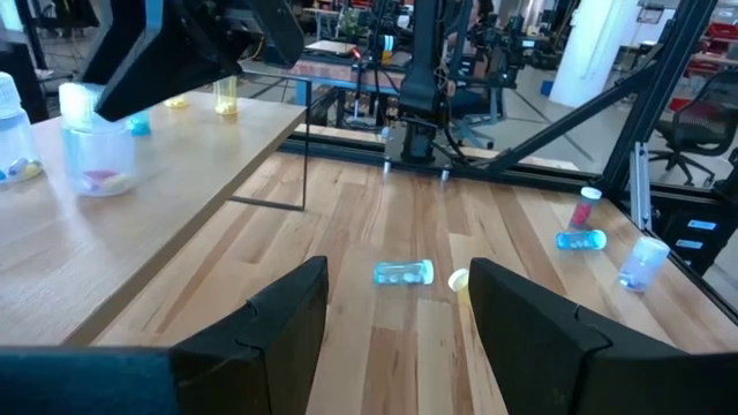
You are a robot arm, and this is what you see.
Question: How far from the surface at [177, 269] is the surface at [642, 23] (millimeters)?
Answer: 5164 millimeters

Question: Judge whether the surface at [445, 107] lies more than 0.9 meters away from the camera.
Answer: Nope

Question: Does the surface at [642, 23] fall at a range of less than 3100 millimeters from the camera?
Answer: Nope

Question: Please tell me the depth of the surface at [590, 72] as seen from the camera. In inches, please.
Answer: 162.5 inches

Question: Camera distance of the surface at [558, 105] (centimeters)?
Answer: 430.4 centimeters

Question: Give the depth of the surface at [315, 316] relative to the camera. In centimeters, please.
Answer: 8.8 centimeters

